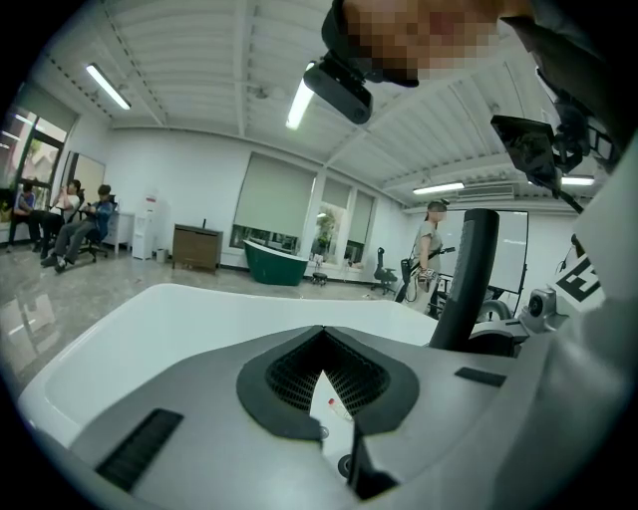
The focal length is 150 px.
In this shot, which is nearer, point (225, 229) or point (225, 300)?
point (225, 300)

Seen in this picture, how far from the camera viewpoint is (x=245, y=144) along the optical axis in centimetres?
254.8

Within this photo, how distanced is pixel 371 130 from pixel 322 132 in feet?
3.10

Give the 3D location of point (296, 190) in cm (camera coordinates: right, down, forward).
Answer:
(-50.3, -139.6, 321.2)

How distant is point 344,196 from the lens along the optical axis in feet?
11.96

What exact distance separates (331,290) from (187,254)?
269.2 centimetres

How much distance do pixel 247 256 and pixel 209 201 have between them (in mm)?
1405

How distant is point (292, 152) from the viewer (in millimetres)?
2764

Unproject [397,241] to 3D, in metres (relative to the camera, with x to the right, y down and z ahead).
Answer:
(2.473, -0.352, 4.424)

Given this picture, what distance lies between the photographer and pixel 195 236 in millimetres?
1986

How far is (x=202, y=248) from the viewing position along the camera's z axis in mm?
2069

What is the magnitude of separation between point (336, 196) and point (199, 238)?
3019 mm

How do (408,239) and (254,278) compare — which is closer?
(254,278)

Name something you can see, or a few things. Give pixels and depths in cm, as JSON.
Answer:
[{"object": "dark green tub", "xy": [274, 266], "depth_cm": 246.7}]

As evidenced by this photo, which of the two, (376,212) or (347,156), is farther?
(376,212)

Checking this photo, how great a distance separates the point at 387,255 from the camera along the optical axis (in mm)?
4340

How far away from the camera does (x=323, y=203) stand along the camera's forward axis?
3.46 meters

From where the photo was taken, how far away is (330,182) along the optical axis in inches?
135.42
